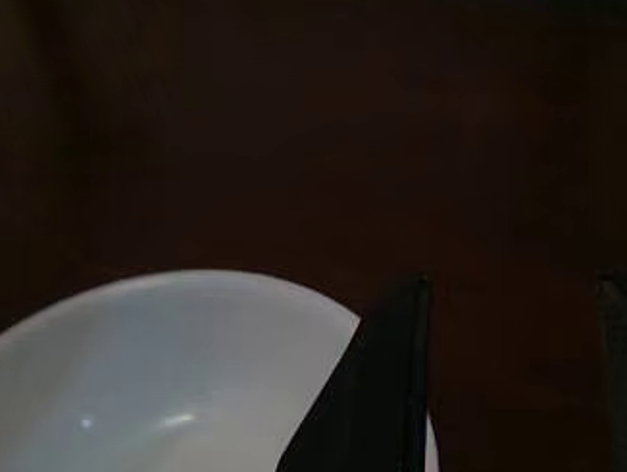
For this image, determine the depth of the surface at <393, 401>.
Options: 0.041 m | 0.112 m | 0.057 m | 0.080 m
0.080 m
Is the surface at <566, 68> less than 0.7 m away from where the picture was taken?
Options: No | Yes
Yes
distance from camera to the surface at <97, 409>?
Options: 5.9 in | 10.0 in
10.0 in
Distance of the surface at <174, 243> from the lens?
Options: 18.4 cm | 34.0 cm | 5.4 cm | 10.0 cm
34.0 cm
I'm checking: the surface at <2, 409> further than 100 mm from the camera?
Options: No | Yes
Yes
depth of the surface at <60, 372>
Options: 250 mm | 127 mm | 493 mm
250 mm
